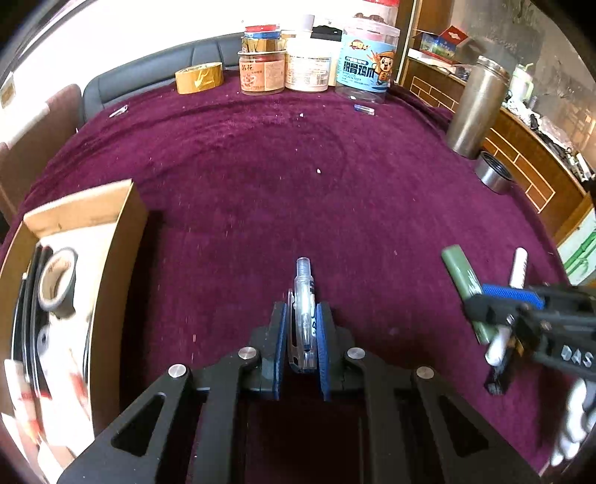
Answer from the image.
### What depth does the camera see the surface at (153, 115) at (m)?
0.289

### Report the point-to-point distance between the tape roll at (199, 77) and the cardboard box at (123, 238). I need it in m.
0.412

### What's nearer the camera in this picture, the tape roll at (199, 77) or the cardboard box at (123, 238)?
cardboard box

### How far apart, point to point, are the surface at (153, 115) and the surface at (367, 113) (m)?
0.367

